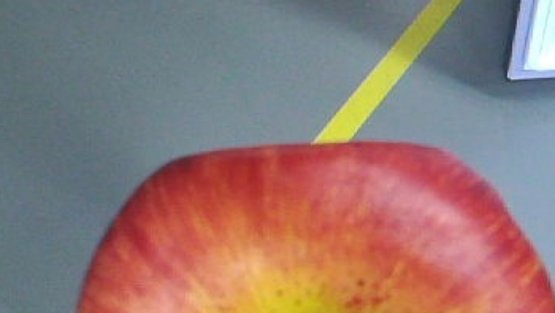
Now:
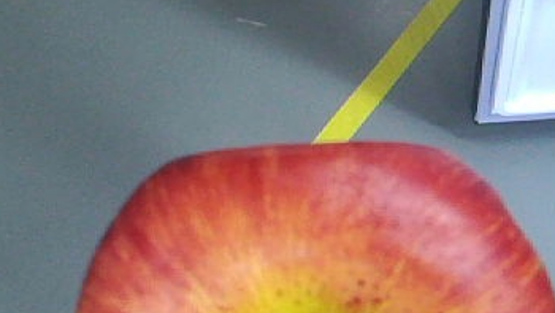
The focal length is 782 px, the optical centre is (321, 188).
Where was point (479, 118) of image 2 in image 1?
[511, 75]
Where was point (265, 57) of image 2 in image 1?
[298, 23]
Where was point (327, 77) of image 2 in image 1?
[355, 43]
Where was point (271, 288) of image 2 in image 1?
moved
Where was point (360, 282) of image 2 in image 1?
moved
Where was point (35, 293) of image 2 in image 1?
[82, 244]
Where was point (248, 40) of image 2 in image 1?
[280, 6]
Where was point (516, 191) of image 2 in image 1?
[547, 145]
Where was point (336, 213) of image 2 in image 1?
moved
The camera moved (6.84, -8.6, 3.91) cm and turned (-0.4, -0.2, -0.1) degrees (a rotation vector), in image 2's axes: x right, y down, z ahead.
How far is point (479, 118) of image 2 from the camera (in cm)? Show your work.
Same point in image 1: (511, 75)
Lens distortion: small
Without the rotation = (511, 75) rotated by (0.4, 0.2, 0.1) degrees = (514, 70)
Shift in y = 70 − 118 = -48 px
Pixels from centre = 70 − 188 = -118 px
Depth = (focal length × move down − pixels from centre × move ahead) / shift = (782 × (-8.6) − (-118) × 3.91) / (-48) = (-6725.2 − (-461.38)) / (-48) = -6263.82 / (-48) = 130.5 cm
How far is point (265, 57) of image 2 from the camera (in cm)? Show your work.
Same point in image 1: (298, 23)
Lens distortion: small
Without the rotation = (298, 23) rotated by (0.4, 0.2, 0.1) degrees = (301, 17)
Shift in y = 17 − 57 = -40 px
Pixels from centre = 17 − 188 = -171 px
Depth = (focal length × move down − pixels from centre × move ahead) / shift = (782 × (-8.6) − (-171) × 3.91) / (-40) = (-6725.2 − (-668.61)) / (-40) = -6056.59 / (-40) = 151.4 cm
